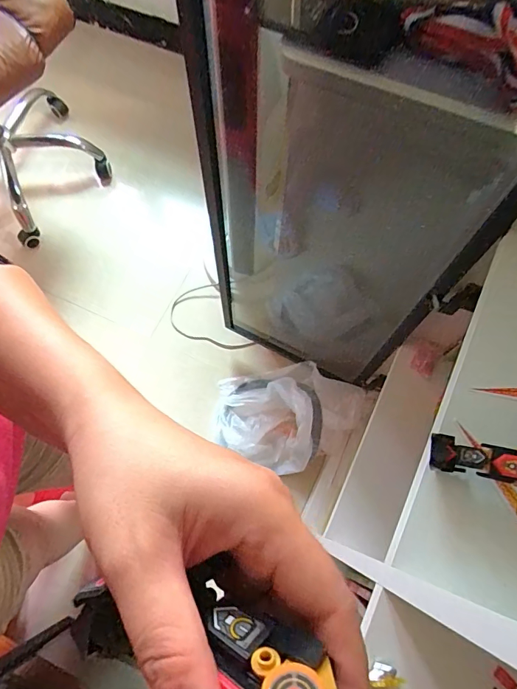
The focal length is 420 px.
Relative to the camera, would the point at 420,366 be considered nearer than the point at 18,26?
Yes

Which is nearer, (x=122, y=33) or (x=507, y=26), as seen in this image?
(x=507, y=26)

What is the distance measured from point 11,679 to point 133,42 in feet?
5.36

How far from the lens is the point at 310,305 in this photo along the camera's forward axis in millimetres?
1123

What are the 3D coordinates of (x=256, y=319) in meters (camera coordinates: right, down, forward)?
(-0.009, -0.058, 1.140)

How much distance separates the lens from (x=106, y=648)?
134 millimetres

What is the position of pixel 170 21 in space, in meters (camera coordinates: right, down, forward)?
(-0.251, -0.896, 1.242)

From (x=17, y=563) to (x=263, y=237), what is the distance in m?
1.00

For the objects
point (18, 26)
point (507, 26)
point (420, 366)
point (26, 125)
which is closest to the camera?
point (507, 26)

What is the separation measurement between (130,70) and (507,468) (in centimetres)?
153.1

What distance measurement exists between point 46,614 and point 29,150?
1.21 metres

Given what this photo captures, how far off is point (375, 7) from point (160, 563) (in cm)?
58.9

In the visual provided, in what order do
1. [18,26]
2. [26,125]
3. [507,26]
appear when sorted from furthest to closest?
1. [26,125]
2. [18,26]
3. [507,26]

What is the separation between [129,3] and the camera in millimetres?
1302

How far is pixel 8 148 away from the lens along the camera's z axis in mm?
1190

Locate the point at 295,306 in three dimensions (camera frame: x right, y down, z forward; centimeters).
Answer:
(9.6, -9.3, 113.3)

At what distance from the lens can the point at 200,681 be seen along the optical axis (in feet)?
0.32

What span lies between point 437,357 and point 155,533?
0.67m

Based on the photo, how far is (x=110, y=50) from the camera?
1.37 metres

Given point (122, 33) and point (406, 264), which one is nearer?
point (406, 264)

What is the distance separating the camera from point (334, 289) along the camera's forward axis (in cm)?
111.9

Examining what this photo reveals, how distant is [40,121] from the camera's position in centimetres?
135.6

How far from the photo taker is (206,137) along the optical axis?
1.761 feet
